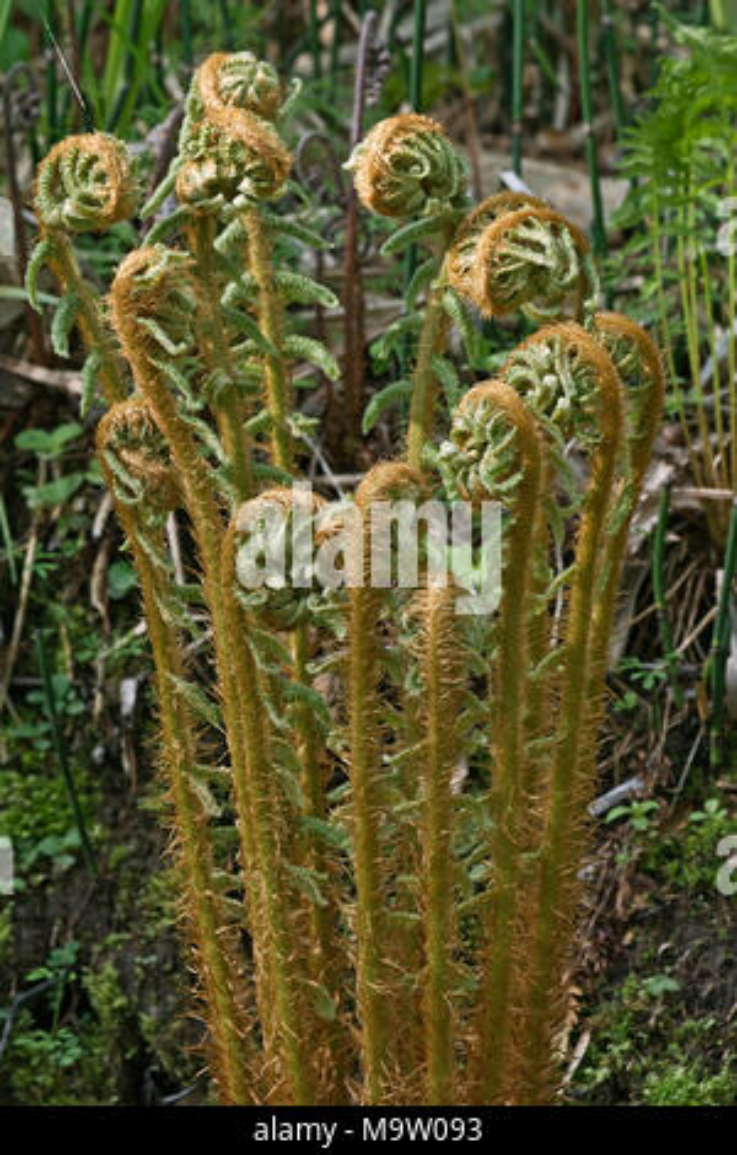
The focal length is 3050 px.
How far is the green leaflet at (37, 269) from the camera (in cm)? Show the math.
Edges: (39, 239), (38, 311)
Physical size ≈ 2.7 cm
Size in the image = √((39 − 38)² + (311 − 239)²) = 72 px
Depth = focal length × physical size / size in the image = 3050 × 2.7 / 72 = 114.4 cm
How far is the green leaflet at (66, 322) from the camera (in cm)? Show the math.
Edges: (73, 292), (59, 357)
Physical size ≈ 2.5 cm
Size in the image = √((73 − 59)² + (357 − 292)²) = 66 px
Depth = focal length × physical size / size in the image = 3050 × 2.5 / 66 = 115.5 cm
